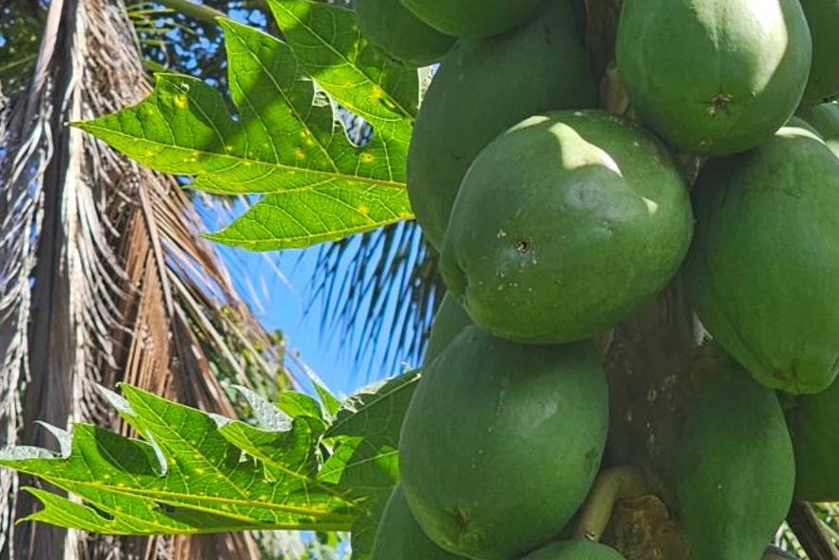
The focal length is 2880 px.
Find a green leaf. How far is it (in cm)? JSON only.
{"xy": [276, 138], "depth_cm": 228.5}
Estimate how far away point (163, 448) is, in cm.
217.3
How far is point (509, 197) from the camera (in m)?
1.667
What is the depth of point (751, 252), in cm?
171.9
